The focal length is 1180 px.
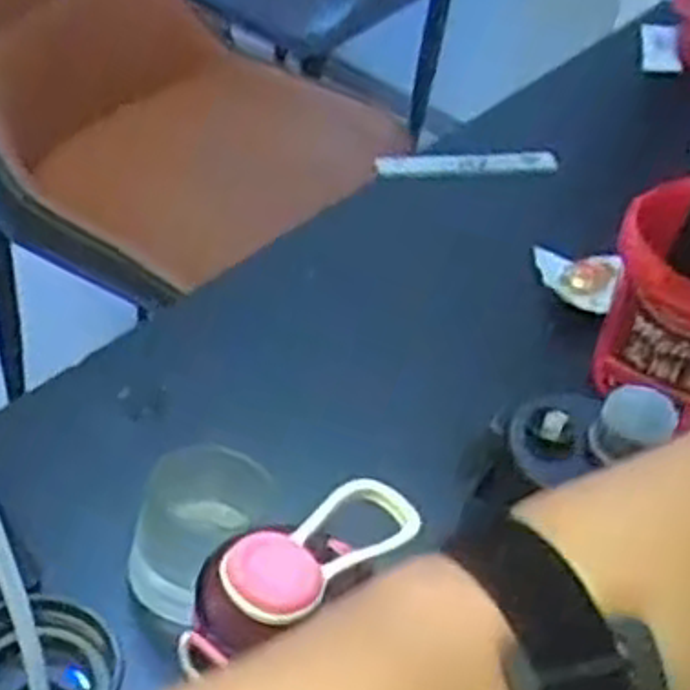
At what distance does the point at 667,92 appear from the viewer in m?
1.18

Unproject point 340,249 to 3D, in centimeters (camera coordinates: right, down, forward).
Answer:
(-0.6, -8.2, 105.5)

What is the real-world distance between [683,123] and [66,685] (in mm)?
903

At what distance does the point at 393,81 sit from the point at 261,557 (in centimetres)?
225.0

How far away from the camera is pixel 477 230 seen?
3.611 ft

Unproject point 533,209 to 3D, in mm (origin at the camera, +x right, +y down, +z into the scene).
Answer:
(171, -122, 1121)

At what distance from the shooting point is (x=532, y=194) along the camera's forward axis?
3.595 ft

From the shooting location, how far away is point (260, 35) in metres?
2.06

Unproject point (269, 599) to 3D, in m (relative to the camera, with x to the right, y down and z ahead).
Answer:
(-0.028, 0.094, 0.426)

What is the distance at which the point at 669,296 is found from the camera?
74.2cm

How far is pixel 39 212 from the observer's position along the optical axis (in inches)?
54.41

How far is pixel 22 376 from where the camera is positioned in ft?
5.71

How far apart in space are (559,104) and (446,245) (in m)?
0.18

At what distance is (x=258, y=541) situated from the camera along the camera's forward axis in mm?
443

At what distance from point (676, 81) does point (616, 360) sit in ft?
1.57

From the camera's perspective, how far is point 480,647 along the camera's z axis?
0.890ft

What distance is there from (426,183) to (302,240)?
0.388 ft
